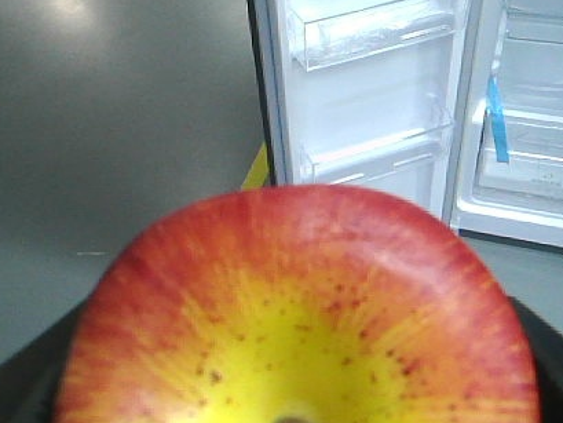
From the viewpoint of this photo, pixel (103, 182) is 186cm away.
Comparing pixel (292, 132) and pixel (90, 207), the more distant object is pixel (90, 207).
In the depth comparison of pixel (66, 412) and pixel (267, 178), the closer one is pixel (66, 412).
